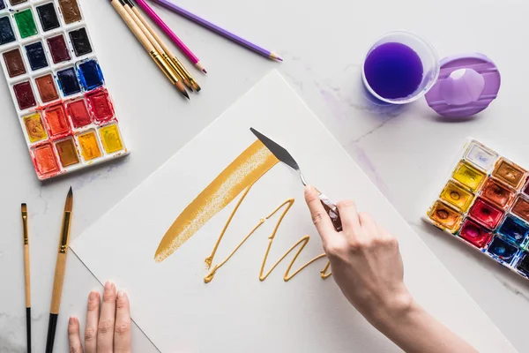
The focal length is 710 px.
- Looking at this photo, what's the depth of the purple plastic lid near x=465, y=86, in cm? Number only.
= 66.8
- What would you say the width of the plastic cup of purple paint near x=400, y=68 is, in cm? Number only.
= 7.5
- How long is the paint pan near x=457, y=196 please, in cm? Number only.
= 2.9
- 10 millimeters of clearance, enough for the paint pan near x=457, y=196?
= Nope
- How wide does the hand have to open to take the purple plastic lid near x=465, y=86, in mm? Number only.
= 73
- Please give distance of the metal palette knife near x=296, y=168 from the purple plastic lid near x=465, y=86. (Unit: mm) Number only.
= 176
